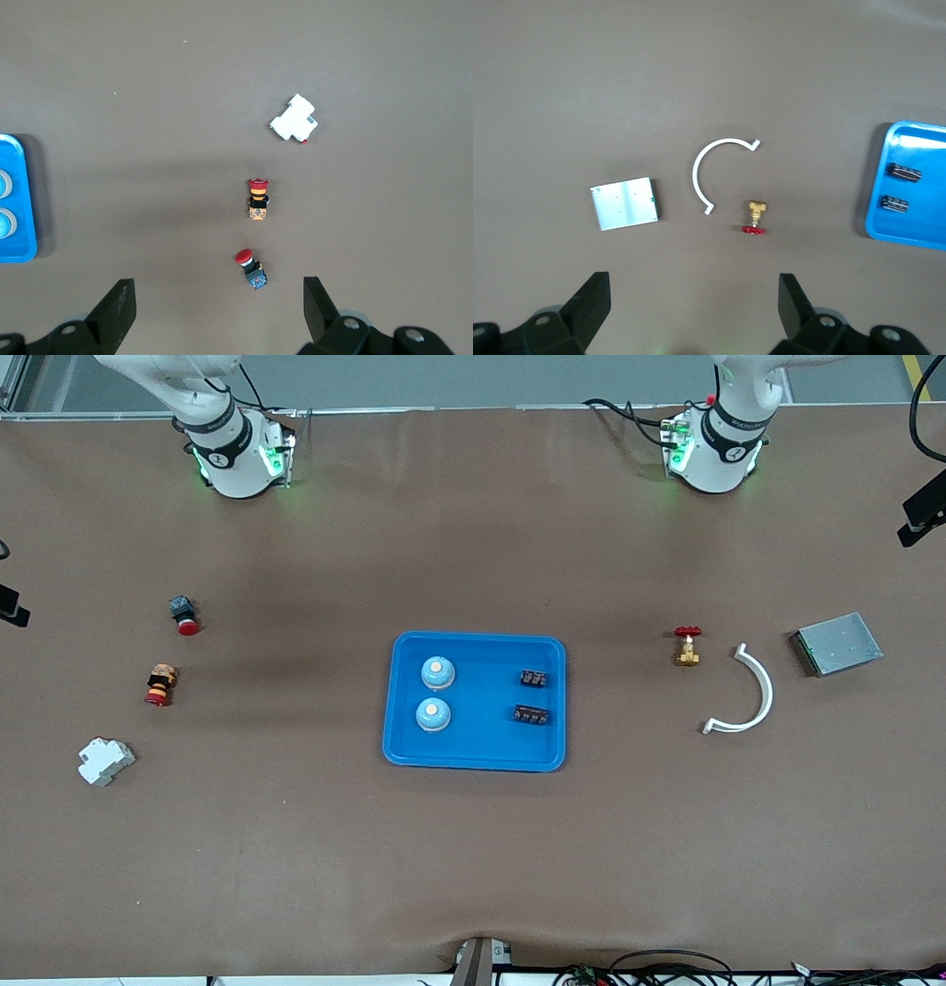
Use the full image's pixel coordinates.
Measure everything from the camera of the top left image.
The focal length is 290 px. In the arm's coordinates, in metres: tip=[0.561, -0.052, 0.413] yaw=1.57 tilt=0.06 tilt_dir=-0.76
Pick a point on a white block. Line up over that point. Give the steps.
White block: pixel (293, 119)
Where the gripper would land: (239, 174)
Gap right in the picture ≈ 0.100 m
Gap up in the picture ≈ 0.106 m
Picture right, in the arm's axes = (cos(yaw), sin(yaw)) = (cos(1.57), sin(1.57)) = (0.001, 1.000)
Picture up, in the arm's axes = (-sin(yaw), cos(yaw)) = (-1.000, 0.001)
Move = gap right * picture right + gap up * picture up = 0.100 * (0.001, 1.000) + 0.106 * (-1.000, 0.001) = (-0.106, 0.100) m
Goal = tip + move = (0.561, -0.052) + (-0.106, 0.100) = (0.455, 0.048) m
Length of the move = sqrt((-0.106)^2 + 0.100^2) = 0.146 m
Lined up already (within 0.02 m)? 0.146 >= 0.02, so no
